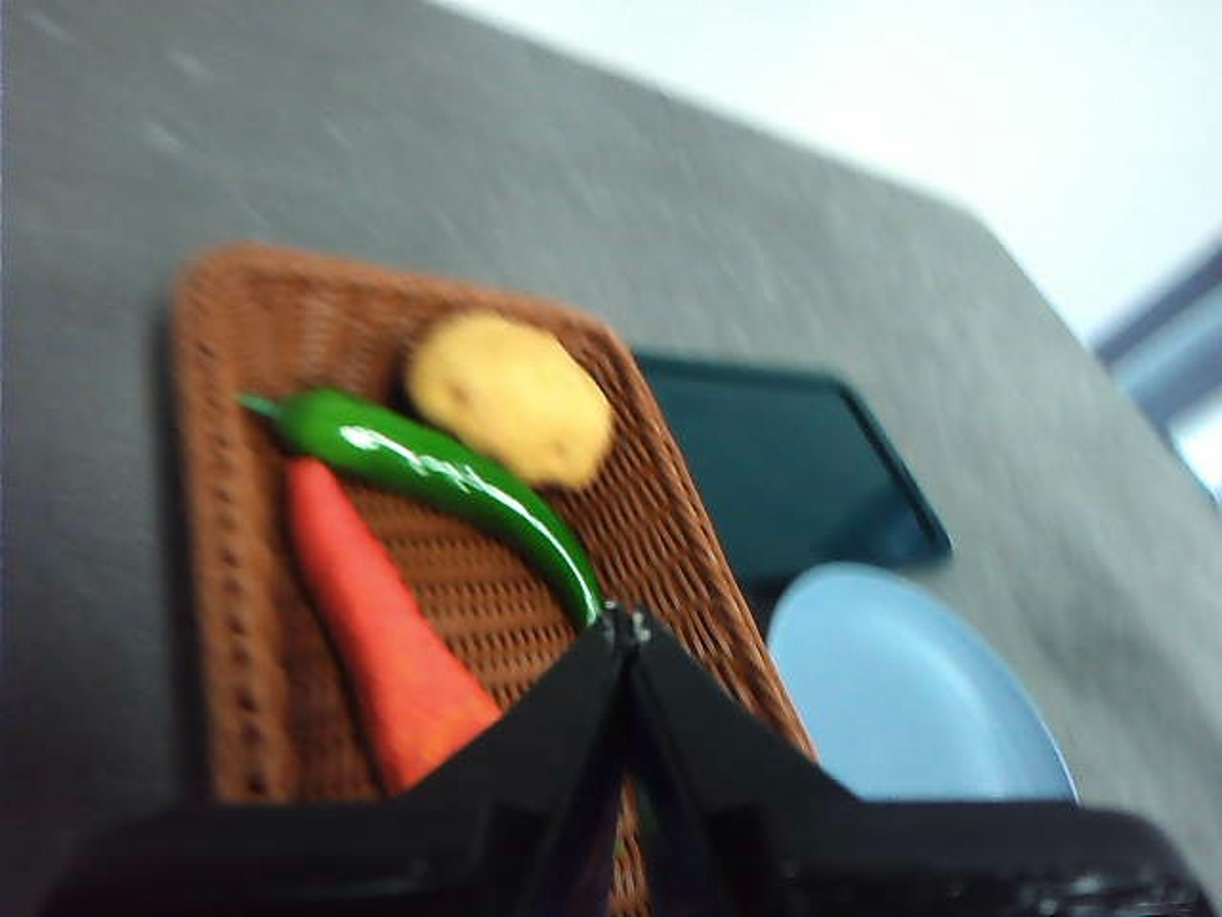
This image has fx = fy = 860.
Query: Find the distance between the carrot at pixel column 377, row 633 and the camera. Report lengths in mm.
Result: roughly 280 millimetres
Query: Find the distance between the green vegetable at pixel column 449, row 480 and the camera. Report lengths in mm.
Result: roughly 338 millimetres
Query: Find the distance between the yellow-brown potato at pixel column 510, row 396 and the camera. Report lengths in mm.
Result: roughly 341 millimetres
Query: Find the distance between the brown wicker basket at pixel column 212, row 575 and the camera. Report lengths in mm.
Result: roughly 239 millimetres
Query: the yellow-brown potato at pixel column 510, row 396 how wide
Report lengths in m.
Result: roughly 0.059 metres
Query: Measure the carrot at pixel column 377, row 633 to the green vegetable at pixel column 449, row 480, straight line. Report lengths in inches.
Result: roughly 3.0 inches
